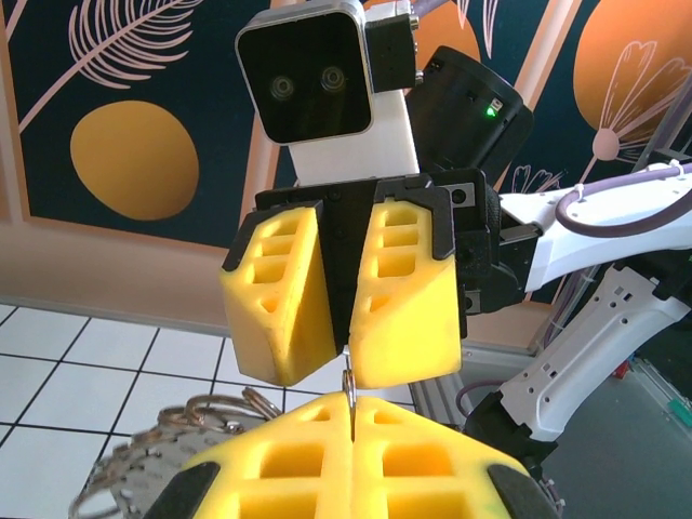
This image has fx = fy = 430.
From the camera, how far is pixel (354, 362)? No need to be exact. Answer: 10 centimeters or so.
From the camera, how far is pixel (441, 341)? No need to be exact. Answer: 11 centimeters or so.
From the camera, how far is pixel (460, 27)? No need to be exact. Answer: 56 centimeters or so.
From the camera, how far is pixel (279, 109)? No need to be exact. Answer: 16 centimeters or so.
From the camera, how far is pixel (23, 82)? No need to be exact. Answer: 55 centimeters or so.
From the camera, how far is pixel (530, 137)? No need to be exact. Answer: 64 centimeters or so.
